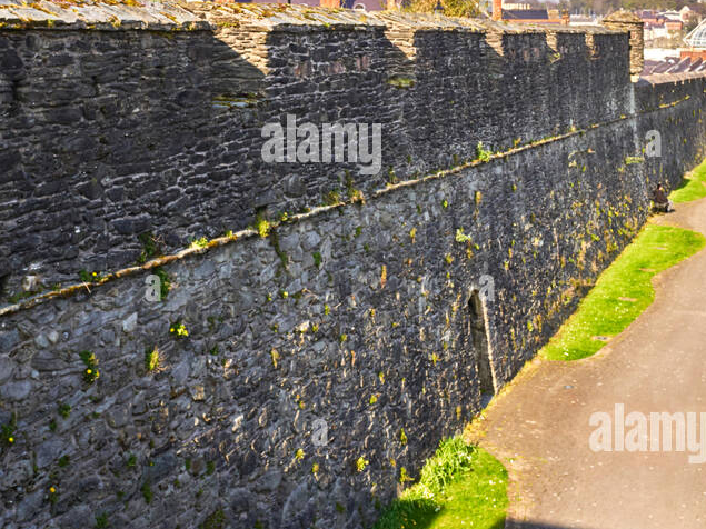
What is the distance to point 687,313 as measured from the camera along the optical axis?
24.3 metres

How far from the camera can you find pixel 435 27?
15281 millimetres

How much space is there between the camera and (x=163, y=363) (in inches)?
349

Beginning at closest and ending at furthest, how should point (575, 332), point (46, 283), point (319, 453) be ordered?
point (46, 283), point (319, 453), point (575, 332)

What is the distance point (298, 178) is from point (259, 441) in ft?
9.31

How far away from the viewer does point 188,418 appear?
9194mm

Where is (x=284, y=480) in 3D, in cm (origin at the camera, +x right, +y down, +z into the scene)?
(-72, 223, 1082)

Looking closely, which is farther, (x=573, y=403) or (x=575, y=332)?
(x=575, y=332)

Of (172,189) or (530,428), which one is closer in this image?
(172,189)

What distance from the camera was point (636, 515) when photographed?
14.2 metres

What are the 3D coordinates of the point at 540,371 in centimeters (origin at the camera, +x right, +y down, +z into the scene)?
(362, 206, 2016)

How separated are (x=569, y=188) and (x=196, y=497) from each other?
16788mm

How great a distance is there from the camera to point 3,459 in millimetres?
7174

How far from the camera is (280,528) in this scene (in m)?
10.7

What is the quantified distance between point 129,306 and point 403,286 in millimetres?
6259

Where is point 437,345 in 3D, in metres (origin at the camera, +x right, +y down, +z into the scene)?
(1.25, 1.19, 15.42)

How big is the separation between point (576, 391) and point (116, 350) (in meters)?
12.3

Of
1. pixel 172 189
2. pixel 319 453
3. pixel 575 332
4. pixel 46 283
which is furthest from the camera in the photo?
pixel 575 332

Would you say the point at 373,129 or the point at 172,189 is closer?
the point at 172,189

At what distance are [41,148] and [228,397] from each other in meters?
3.43

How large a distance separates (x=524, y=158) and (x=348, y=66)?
889cm

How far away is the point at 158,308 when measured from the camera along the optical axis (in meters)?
8.78

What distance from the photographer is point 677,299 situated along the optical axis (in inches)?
1006
